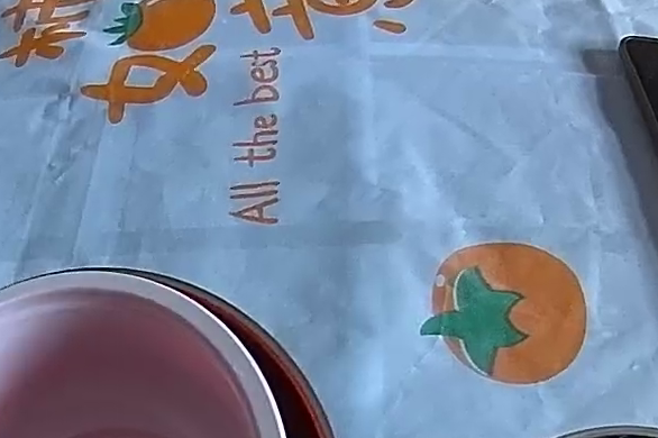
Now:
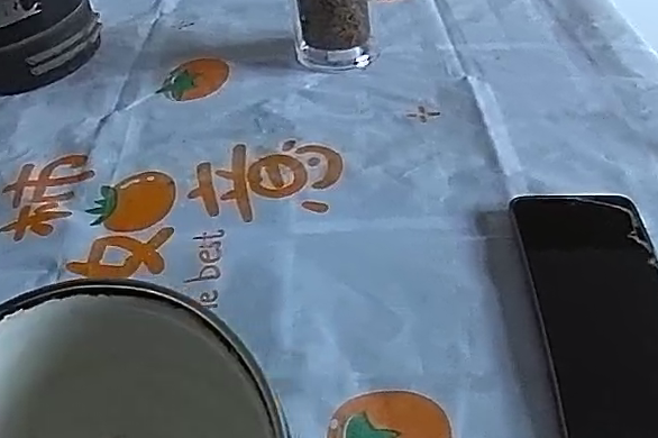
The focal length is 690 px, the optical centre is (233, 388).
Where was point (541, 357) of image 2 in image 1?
out of view
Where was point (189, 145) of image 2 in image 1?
out of view
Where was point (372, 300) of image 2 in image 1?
[472, 133]
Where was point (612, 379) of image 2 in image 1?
out of view
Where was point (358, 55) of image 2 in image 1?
out of view
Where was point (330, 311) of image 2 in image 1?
[423, 143]
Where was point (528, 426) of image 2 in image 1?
out of view
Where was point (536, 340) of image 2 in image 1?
out of view
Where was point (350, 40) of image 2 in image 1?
out of view
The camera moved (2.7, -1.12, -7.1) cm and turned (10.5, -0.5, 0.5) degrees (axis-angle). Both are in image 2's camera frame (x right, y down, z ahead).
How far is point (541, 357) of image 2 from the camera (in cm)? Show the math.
Match in image 1: out of view, so can't triangulate
Depth ≈ 29.1 cm
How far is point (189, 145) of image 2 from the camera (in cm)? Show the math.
Match in image 1: out of view, so can't triangulate
Depth ≈ 43.4 cm
